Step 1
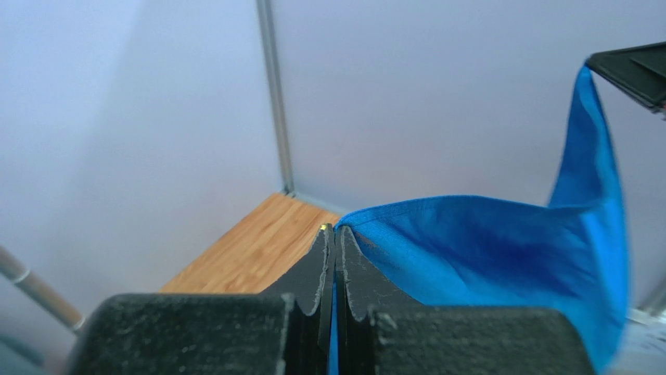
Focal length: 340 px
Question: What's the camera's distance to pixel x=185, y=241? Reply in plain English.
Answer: Roughly 34.3 inches.

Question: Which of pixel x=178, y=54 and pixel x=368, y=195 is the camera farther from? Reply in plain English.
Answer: Pixel x=368, y=195 is further away.

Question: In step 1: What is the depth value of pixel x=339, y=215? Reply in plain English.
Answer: Maybe 43.8 inches.

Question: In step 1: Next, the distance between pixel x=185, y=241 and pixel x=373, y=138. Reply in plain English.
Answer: Somewhere around 22.2 inches.

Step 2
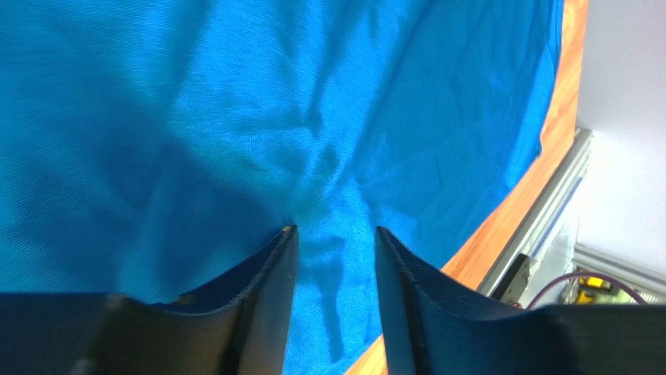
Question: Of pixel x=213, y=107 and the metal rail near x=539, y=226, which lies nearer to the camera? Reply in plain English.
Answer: Pixel x=213, y=107 is closest.

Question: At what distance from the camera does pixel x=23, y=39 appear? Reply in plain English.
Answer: Roughly 3.1 inches.

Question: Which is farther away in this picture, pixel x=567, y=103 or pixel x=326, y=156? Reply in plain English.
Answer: Pixel x=567, y=103 is further away.

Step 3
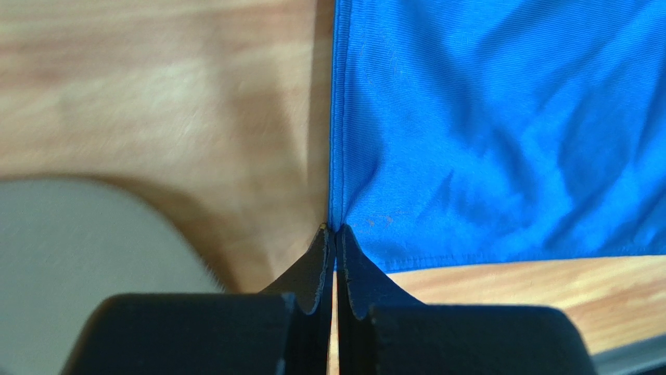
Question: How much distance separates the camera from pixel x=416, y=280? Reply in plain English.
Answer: Roughly 7.3 inches.

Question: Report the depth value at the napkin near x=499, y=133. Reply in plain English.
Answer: It's 6.0 inches away.

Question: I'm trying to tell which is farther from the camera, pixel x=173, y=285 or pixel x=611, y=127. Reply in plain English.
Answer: Pixel x=611, y=127, it's more distant.

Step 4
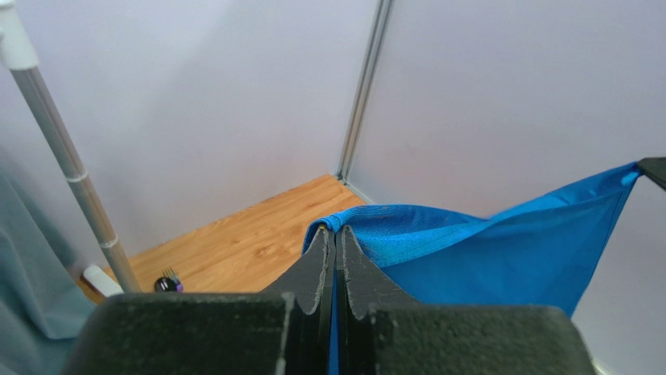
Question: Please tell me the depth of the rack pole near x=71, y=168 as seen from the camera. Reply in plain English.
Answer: It's about 18.2 inches away.

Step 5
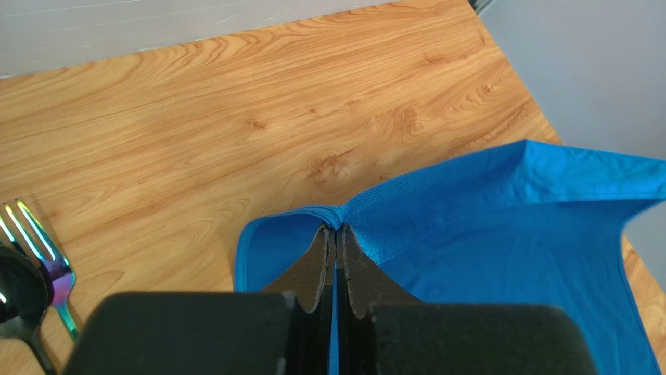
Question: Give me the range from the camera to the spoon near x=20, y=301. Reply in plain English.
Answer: Its depth is about 6.9 inches.

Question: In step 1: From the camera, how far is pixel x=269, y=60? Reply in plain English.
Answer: Approximately 36.4 inches.

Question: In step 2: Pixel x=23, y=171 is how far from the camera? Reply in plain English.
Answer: Around 3.4 inches.

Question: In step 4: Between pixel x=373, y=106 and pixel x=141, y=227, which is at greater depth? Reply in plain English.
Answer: Pixel x=373, y=106 sits farther back.

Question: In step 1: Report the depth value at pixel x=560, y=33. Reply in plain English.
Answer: 23.0 inches, roughly.

